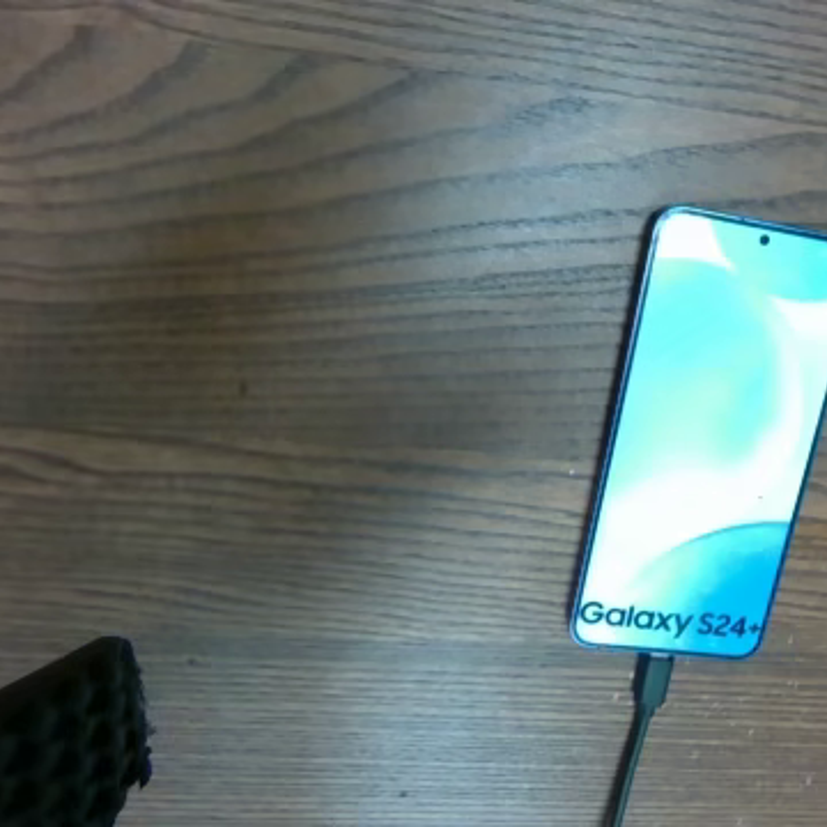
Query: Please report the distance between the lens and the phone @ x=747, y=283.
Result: Roughly 9.7 inches
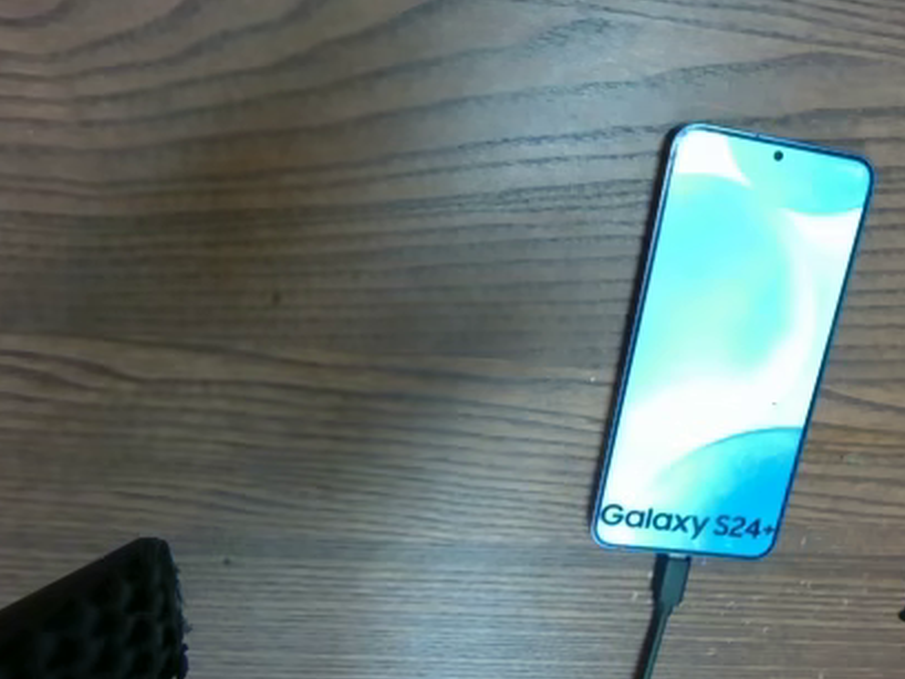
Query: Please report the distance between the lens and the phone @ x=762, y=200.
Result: Roughly 9.7 inches
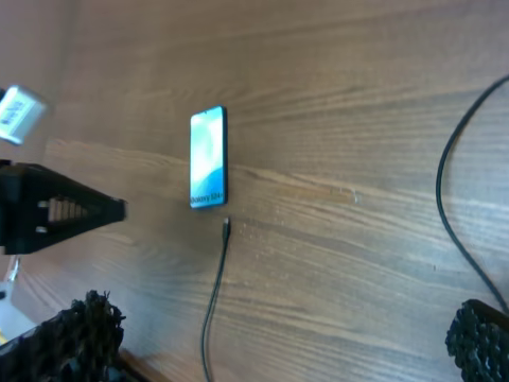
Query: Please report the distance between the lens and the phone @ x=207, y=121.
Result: Roughly 21.8 inches
